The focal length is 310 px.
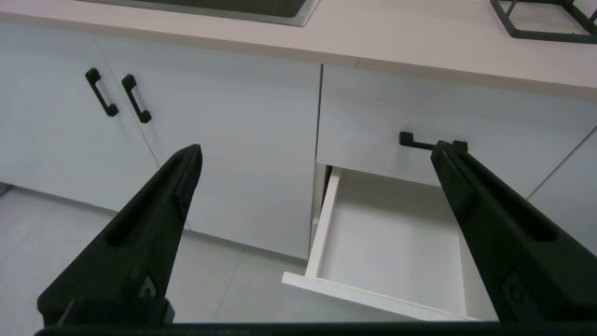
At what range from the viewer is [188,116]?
563 millimetres

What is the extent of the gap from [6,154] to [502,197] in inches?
47.55

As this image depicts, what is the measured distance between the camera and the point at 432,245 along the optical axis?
0.657 meters

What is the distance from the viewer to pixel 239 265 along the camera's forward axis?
3.217 feet

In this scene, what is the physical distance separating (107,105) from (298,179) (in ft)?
1.346

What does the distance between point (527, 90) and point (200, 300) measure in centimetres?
93.8

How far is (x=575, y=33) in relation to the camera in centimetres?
44.4

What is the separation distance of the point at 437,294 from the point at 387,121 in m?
0.370

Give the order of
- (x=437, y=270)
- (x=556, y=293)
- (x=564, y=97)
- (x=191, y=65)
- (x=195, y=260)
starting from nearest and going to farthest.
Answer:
(x=556, y=293) < (x=564, y=97) < (x=191, y=65) < (x=437, y=270) < (x=195, y=260)

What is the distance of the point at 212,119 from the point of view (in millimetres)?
553

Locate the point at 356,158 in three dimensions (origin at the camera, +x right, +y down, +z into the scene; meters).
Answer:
(0.102, -0.024, 0.535)

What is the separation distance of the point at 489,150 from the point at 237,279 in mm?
788

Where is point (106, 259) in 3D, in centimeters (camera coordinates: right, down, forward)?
(-4.7, 2.1, 7.3)

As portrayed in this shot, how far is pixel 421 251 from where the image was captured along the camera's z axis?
0.648 m

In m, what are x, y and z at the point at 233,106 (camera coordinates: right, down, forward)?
(-0.112, -0.112, 0.518)

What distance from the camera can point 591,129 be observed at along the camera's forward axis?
39.2cm

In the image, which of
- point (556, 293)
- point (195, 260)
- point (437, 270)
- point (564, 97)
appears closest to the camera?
point (556, 293)

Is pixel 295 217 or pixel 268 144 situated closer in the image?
pixel 268 144

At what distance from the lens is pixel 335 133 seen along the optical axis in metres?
0.504

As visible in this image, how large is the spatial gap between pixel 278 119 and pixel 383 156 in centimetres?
18.9

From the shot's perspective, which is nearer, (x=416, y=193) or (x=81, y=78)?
(x=81, y=78)

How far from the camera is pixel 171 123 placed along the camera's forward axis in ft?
1.938
